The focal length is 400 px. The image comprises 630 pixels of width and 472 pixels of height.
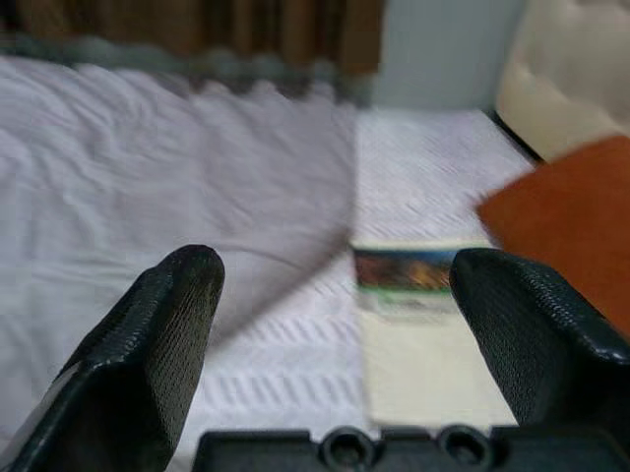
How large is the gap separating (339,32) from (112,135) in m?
0.552

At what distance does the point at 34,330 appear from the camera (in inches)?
15.57

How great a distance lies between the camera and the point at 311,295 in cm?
50.2

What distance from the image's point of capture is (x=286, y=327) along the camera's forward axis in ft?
1.502

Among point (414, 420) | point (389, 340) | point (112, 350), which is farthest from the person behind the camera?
point (389, 340)

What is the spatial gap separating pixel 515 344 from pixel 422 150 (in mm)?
855

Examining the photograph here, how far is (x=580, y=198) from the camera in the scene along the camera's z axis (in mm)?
521

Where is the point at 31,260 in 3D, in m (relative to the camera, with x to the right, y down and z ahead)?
(-0.355, 0.032, 0.498)

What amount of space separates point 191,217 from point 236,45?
549mm

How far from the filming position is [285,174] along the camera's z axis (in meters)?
0.725

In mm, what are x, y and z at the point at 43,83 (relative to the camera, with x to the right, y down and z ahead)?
(-644, -358, 941)

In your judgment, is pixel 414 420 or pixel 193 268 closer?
pixel 193 268

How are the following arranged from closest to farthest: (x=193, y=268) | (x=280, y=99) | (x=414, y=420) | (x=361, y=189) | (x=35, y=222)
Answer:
(x=193, y=268) < (x=414, y=420) < (x=35, y=222) < (x=361, y=189) < (x=280, y=99)

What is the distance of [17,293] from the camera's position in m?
0.433

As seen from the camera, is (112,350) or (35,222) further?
(35,222)

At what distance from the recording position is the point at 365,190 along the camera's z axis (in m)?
0.733

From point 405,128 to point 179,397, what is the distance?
979 mm

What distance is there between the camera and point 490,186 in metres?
0.778

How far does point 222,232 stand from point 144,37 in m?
0.730

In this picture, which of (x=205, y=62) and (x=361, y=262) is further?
(x=205, y=62)

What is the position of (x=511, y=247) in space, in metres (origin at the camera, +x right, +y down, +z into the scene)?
(0.277, 0.019, 0.566)

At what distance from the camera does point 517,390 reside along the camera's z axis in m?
0.076

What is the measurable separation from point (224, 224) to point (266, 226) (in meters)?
0.061
